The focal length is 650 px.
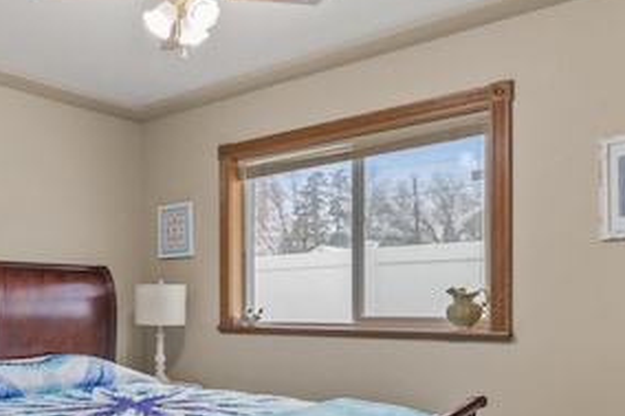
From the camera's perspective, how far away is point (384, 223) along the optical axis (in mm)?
3822

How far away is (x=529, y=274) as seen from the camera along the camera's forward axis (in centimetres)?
325

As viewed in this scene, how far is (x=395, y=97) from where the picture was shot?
12.1 feet

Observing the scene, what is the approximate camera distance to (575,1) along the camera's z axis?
3.30 m

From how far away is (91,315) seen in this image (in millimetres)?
3982

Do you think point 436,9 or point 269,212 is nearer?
point 436,9

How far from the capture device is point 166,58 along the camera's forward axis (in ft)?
11.9

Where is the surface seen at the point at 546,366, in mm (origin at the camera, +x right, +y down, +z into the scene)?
(1025, 732, 3149)

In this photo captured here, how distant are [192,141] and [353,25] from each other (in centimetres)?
149

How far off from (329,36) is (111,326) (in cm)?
223

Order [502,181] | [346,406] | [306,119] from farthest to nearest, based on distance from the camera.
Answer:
[306,119], [502,181], [346,406]

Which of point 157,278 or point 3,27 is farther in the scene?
point 157,278

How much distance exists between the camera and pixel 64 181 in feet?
13.4

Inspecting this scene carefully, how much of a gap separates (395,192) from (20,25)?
2.15m

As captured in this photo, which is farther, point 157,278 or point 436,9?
point 157,278

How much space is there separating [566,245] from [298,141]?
154cm

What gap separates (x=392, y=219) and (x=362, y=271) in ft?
1.11

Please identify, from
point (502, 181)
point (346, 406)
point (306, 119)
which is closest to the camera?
point (346, 406)

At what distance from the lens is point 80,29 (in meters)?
3.16

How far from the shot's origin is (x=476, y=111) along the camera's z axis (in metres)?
3.52

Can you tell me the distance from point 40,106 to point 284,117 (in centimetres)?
156

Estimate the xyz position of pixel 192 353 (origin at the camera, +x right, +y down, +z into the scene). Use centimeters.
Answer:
(-81, 98, 425)

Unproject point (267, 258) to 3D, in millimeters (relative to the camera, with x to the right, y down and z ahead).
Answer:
(-304, 333, 4221)
